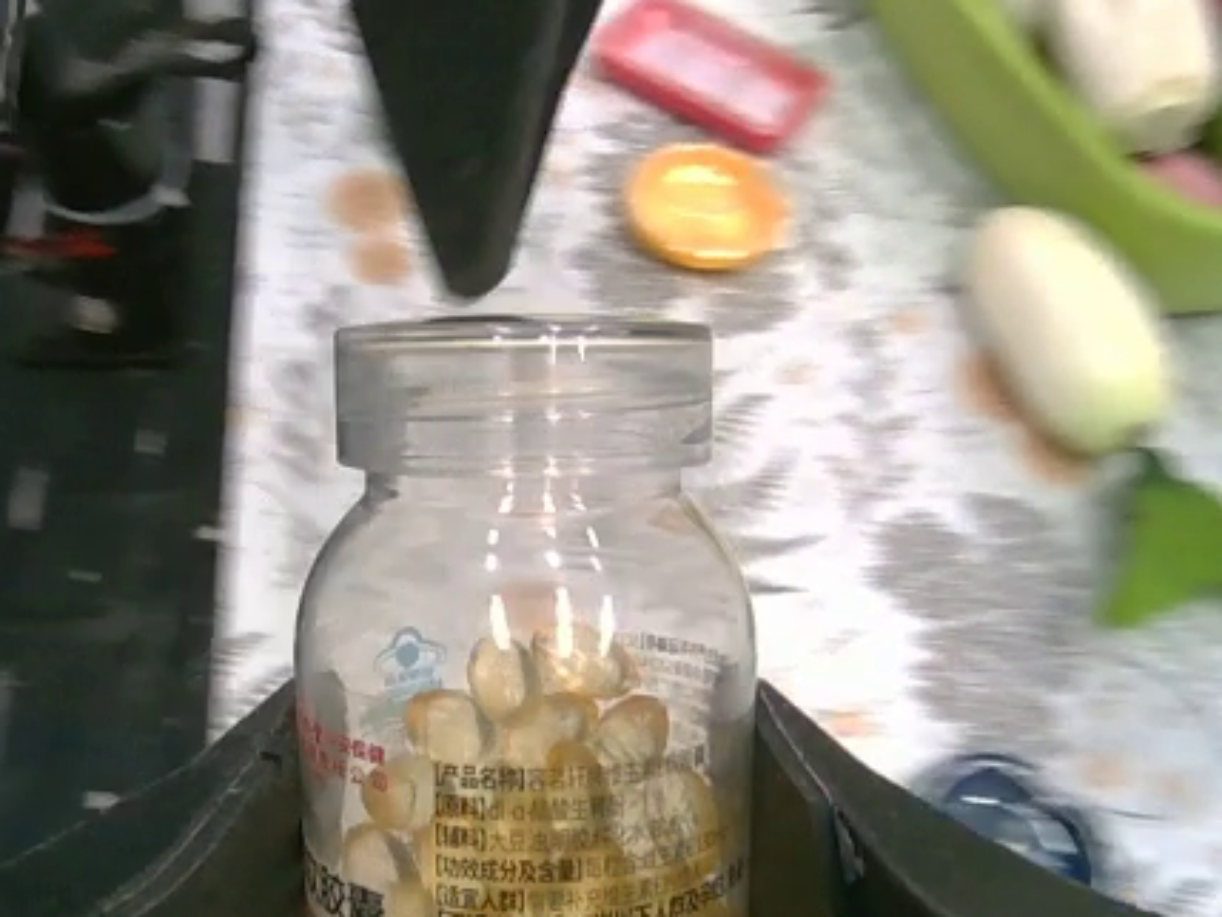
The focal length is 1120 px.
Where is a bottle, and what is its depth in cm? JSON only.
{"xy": [525, 804], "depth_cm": 10.1}
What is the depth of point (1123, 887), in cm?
38.8
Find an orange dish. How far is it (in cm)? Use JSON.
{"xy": [707, 206], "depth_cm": 52.5}
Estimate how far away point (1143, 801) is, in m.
0.405
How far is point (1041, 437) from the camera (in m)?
0.487
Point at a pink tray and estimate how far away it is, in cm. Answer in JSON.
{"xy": [707, 69], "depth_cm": 58.2}
